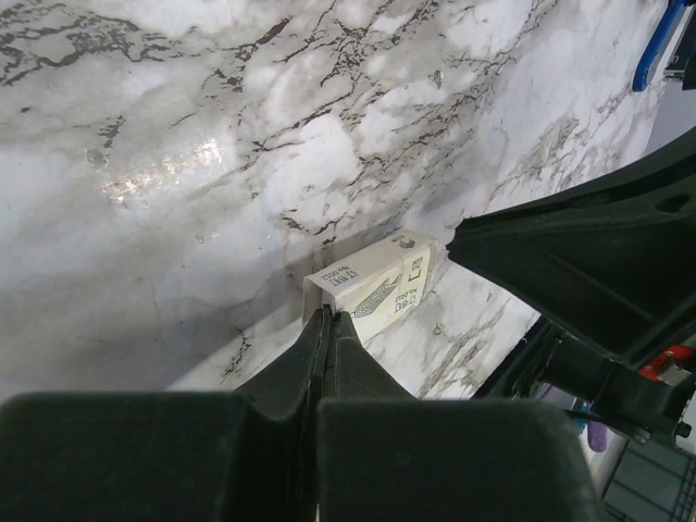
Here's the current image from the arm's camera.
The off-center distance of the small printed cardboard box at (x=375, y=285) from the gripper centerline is 0.015 metres to the right.
